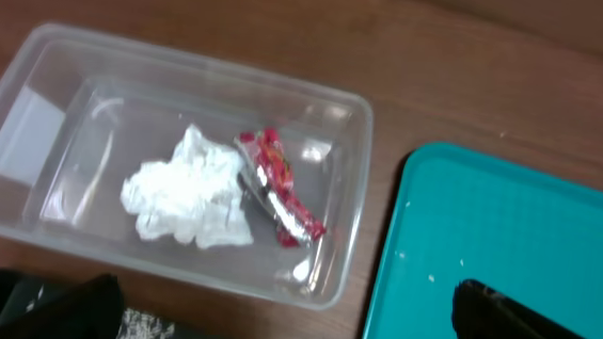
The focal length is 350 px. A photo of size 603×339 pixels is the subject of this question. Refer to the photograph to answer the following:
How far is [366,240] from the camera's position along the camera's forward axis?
383mm

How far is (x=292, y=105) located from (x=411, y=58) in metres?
0.198

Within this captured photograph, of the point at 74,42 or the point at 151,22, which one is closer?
the point at 74,42

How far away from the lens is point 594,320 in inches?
15.06

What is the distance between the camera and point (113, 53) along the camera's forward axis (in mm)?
320

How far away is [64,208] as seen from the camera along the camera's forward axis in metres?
0.355

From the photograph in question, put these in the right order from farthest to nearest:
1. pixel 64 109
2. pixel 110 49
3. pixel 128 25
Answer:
pixel 128 25 → pixel 64 109 → pixel 110 49

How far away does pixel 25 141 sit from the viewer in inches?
12.25

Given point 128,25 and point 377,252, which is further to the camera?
point 128,25

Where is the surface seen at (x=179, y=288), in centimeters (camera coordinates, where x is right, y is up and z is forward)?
(-12.5, -12.2, 35.2)

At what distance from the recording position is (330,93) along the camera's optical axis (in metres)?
0.313

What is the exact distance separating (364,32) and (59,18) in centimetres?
39.1

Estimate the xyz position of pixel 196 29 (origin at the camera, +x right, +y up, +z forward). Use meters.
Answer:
(-0.134, 0.180, 0.438)

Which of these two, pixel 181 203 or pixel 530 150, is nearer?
pixel 181 203

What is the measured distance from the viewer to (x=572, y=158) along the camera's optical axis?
0.437 m

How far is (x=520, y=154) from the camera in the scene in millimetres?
432

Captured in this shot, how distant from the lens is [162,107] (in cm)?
40.0

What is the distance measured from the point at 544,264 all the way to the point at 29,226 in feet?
1.814

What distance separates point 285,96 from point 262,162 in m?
0.071

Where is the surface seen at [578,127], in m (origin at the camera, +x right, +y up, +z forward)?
(0.355, 0.054, 0.451)

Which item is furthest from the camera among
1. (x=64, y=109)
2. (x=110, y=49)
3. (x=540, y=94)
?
(x=540, y=94)

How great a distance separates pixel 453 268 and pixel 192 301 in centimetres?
28.0

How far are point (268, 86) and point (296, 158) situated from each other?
9.8cm
